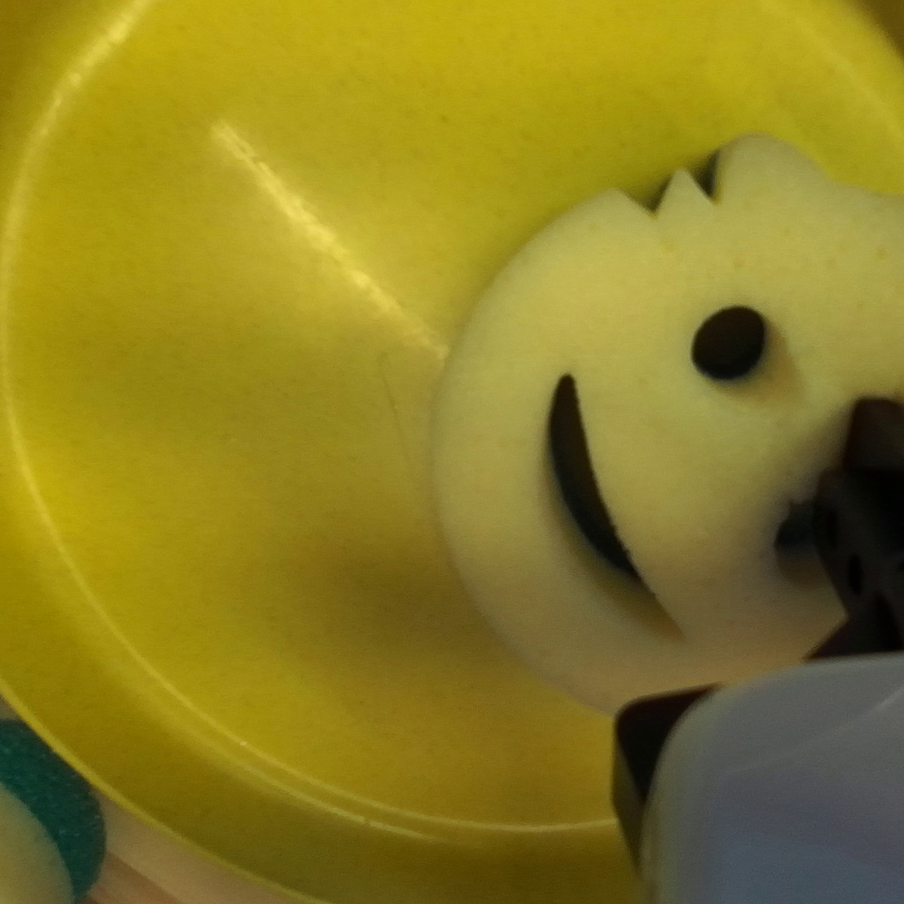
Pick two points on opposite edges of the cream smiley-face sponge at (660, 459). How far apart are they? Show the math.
Actual span ≈ 10.6 cm
Edges: (528, 661), (842, 183)
Apparent span = √((842 - 528)² + (661 - 183)²) = 572 px
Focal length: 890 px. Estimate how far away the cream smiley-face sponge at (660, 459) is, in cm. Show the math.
Distance from the camera = focal length × actual span / apparent span = 890 × 10.6 / 572 = 16.5 cm
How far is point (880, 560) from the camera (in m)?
0.122
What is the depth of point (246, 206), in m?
0.182
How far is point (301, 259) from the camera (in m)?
0.185
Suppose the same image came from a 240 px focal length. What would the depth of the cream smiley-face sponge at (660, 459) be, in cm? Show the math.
Distance from the camera = focal length × actual span / apparent span = 240 × 10.6 / 572 = 4.4 cm
